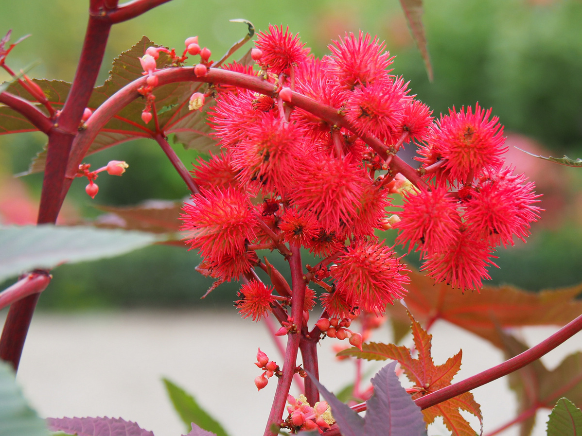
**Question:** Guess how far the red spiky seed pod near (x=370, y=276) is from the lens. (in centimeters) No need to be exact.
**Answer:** It's about 27 cm away.

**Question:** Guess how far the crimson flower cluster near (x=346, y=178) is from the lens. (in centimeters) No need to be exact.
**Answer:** It's about 26 cm away.

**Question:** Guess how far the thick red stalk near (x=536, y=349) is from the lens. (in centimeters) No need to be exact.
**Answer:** It's about 27 cm away.

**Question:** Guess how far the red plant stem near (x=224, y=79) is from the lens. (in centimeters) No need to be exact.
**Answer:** It's about 25 cm away.

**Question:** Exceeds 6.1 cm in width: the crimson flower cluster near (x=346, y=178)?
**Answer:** Yep.

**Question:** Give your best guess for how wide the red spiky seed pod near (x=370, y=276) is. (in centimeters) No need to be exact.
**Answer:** About 3 cm across.

